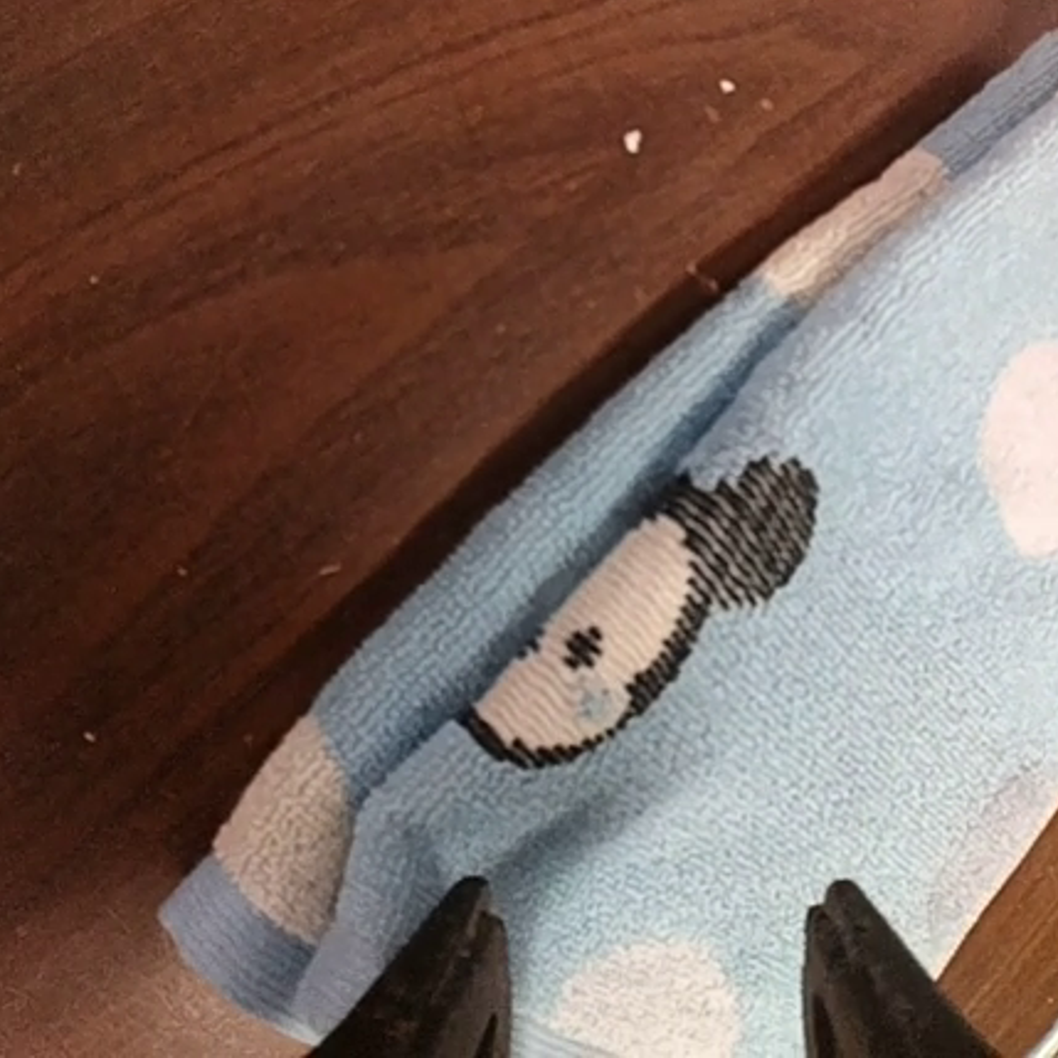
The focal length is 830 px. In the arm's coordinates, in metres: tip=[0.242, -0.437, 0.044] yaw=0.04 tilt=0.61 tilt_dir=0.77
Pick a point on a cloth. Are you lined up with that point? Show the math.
Cloth: pixel (810, 625)
Going straight down, the gripper lands at: (591, 855)
Gap right in the image: about 0.035 m
Gap up in the image: about 0.031 m
Image right, in the arm's axes = (cos(yaw), sin(yaw)) = (cos(0.04), sin(0.04)) = (0.999, 0.040)
Image up, in the arm's axes = (-sin(yaw), cos(yaw)) = (-0.040, 0.999)
Move = gap right * image right + gap up * image up = 0.035 * (0.999, 0.040) + 0.031 * (-0.040, 0.999) = (0.034, 0.032) m
Goal = tip + move = (0.242, -0.437) + (0.034, 0.032) = (0.276, -0.405) m
Distance to move = sqrt(0.034^2 + 0.032^2) = 0.047 m
Lined up (within 0.02 m)? 0.047 >= 0.02, so no
